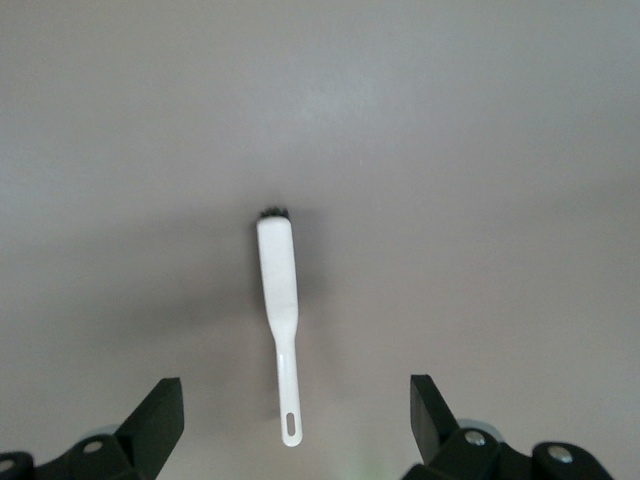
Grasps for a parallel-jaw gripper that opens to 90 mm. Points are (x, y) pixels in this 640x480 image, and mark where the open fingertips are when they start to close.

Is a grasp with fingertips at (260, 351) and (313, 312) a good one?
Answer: Yes

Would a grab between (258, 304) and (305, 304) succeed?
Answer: Yes

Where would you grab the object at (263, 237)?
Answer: [[261, 318], [305, 314]]

